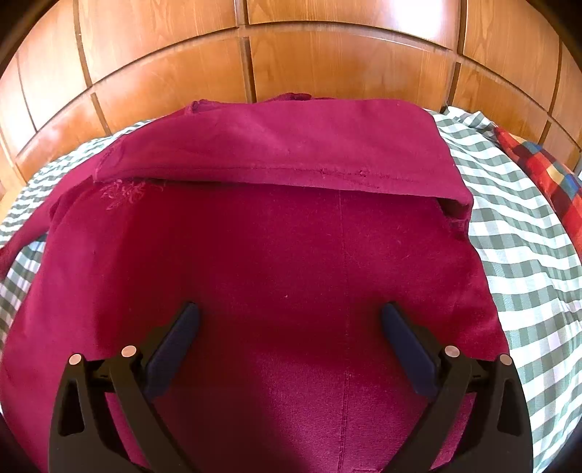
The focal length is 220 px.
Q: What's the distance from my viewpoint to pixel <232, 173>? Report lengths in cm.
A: It's roughly 13.8 centimeters from the lens.
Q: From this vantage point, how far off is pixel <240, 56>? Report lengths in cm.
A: It's about 27.8 centimeters away.
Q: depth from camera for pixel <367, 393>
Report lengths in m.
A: Estimated at 0.076 meters.
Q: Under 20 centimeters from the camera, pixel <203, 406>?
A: yes
